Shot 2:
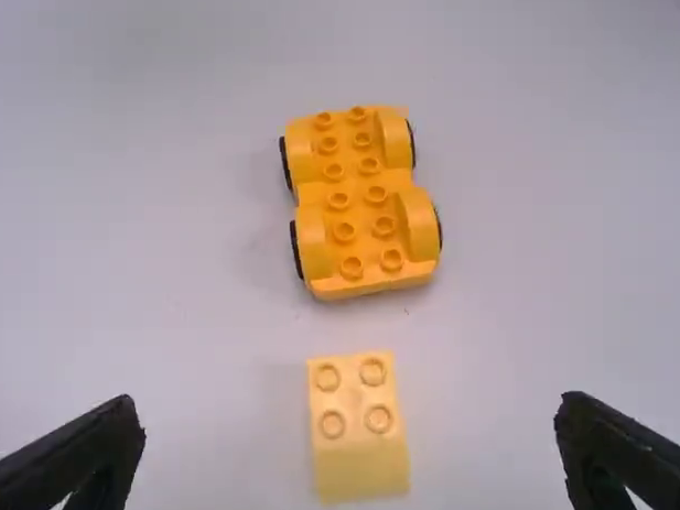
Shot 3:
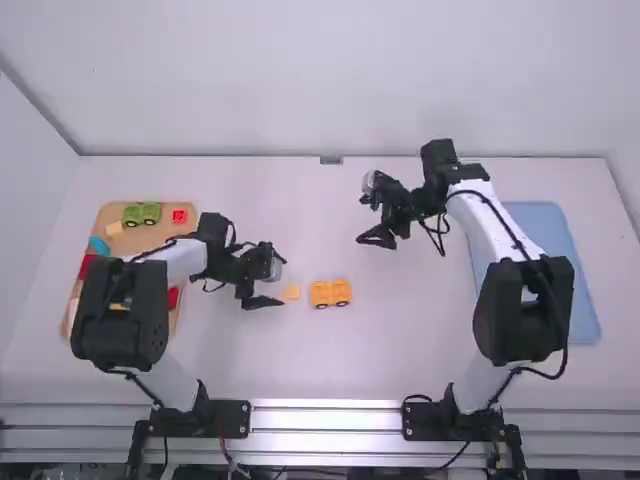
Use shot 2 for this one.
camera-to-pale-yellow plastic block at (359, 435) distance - 144 mm
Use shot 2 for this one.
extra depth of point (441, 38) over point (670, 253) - 75 mm
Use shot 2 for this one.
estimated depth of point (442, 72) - 250 mm
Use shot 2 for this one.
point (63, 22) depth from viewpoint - 294 mm
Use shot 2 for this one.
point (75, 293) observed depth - 199 mm
